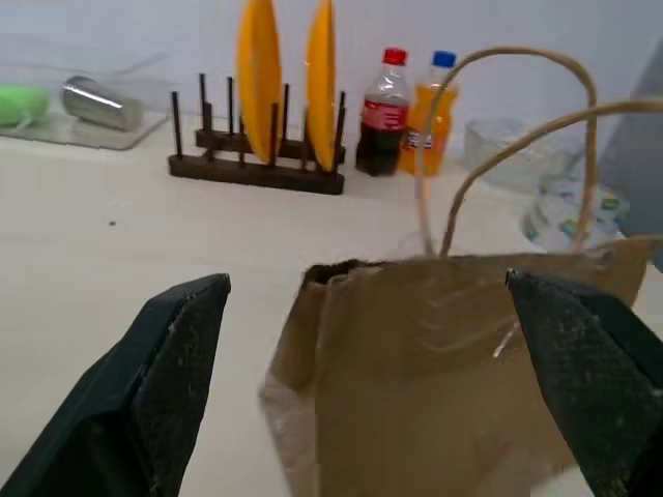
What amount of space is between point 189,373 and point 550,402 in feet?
0.243

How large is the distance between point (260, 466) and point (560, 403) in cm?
17.7

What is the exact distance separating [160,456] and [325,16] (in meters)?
0.411

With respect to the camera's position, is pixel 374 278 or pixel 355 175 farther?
pixel 355 175

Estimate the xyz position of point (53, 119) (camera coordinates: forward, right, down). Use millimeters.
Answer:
(565, -385, -184)

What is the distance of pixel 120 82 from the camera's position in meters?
0.641

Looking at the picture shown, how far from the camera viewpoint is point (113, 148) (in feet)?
1.706

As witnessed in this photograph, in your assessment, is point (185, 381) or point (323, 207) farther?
point (323, 207)

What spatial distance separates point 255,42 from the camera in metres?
0.384

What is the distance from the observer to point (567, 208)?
0.414 m

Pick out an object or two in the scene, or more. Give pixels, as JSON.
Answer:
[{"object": "brown bag", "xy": [445, 374]}]

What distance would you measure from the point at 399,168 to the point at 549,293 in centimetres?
49.9

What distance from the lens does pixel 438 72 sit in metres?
0.500

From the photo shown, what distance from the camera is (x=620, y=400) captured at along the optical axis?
65mm

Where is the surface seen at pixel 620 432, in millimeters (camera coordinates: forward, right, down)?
(66, 47, 30)

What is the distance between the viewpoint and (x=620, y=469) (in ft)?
0.215

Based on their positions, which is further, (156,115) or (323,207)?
(156,115)

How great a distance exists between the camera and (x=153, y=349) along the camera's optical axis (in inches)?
2.59
